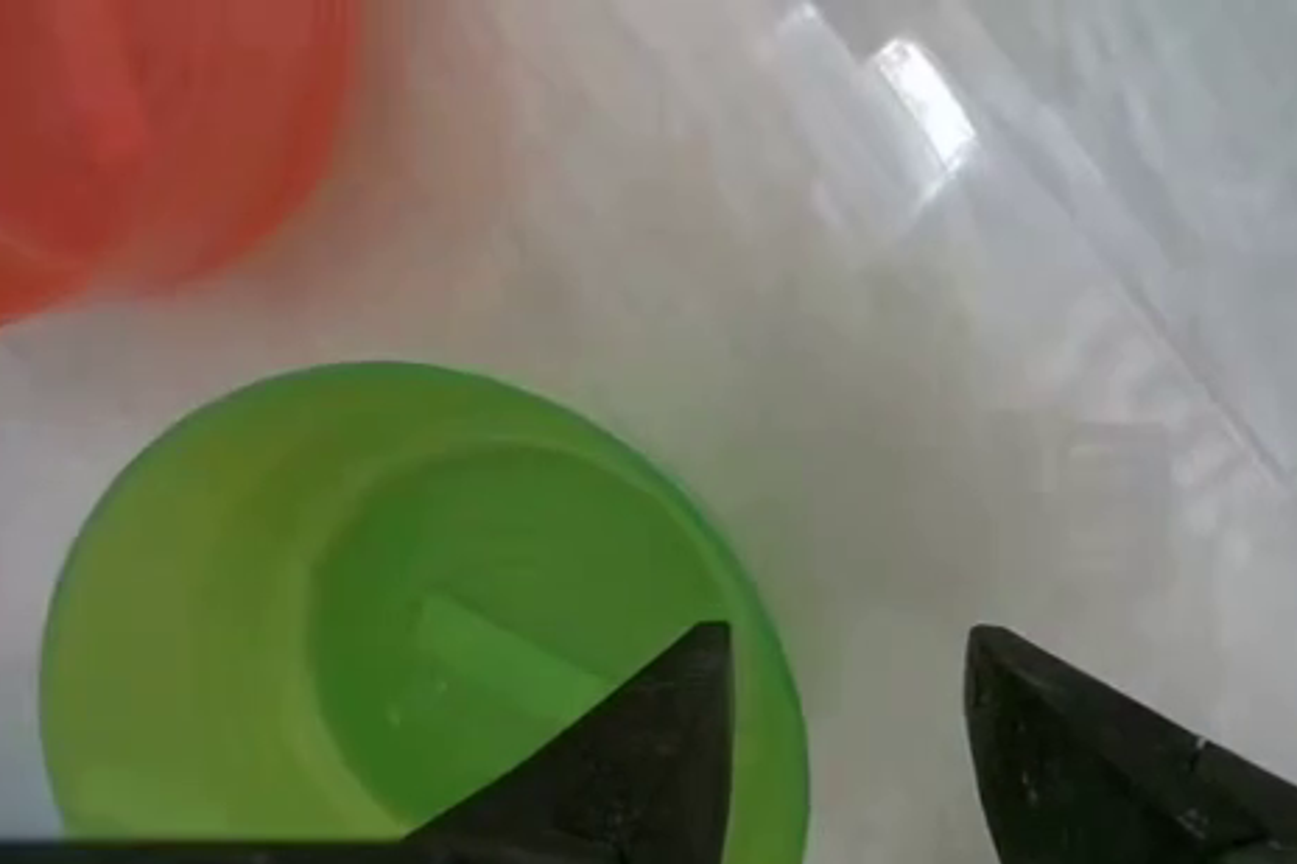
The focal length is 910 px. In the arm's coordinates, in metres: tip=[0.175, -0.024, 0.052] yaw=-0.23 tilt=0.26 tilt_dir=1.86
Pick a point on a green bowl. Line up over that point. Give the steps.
Green bowl: at (387, 563)
Where the gripper would land: (865, 559)
Error right in the image ≈ -0.092 m
Error up in the image ≈ -0.002 m
Image right, in the arm's axes = (cos(yaw), sin(yaw)) = (cos(-0.23), sin(-0.23)) = (0.974, -0.228)
Image up, in the arm's axes = (-sin(yaw), cos(yaw)) = (0.228, 0.974)
Move = error right · image right + error up · image up = -0.092 · (0.974, -0.228) + (-0.002) · (0.228, 0.974) = (-0.090, 0.019) m
Target = tip + move = (0.175, -0.024) + (-0.090, 0.019) = (0.085, -0.005) m
Distance to move = √((-0.090)² + 0.019²) = 0.092 m
Lined up to begin with (within 0.02 m)? 0.092 ≥ 0.02, so no
